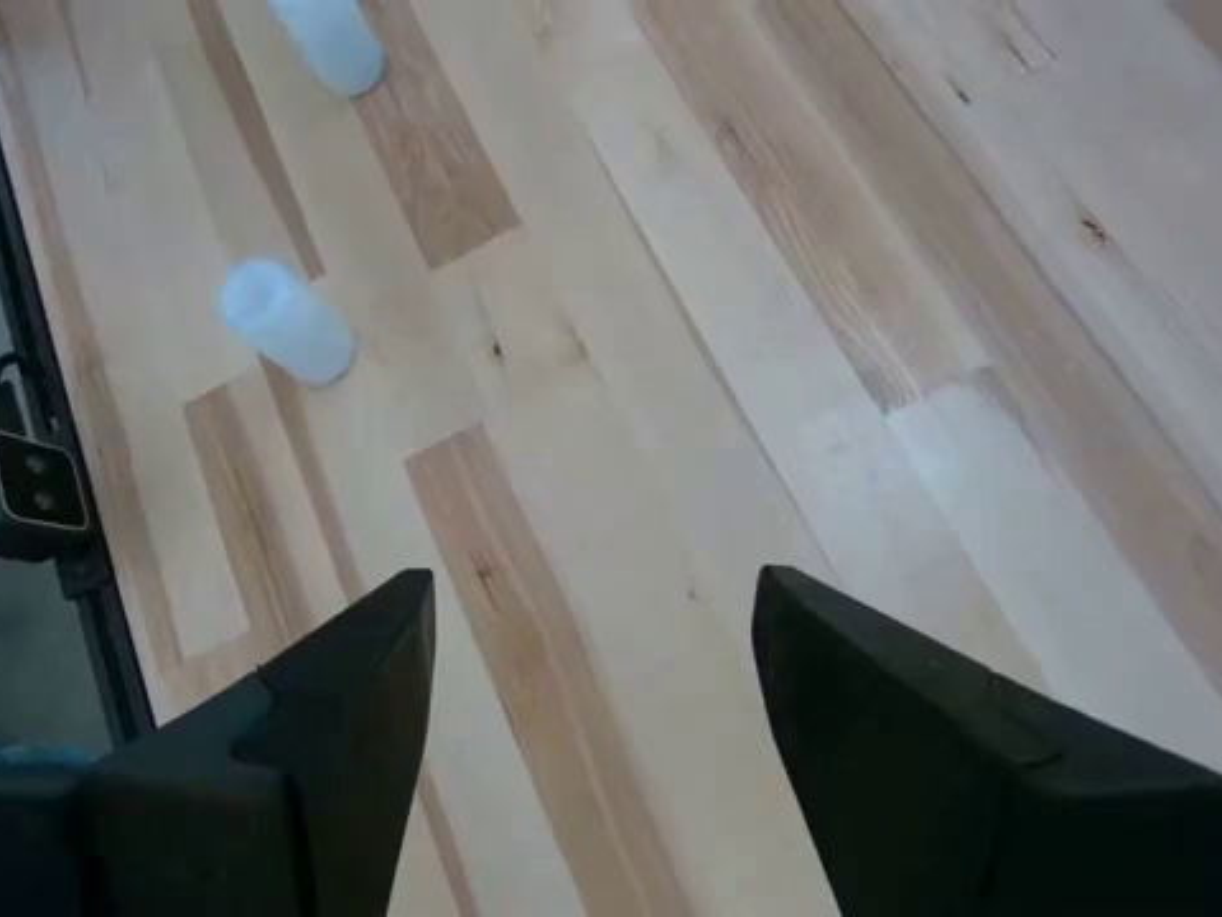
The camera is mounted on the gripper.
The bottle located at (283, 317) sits 31.5 centimeters from the camera.
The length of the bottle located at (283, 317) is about 6.3 centimeters.
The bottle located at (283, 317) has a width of 3.1 centimeters.
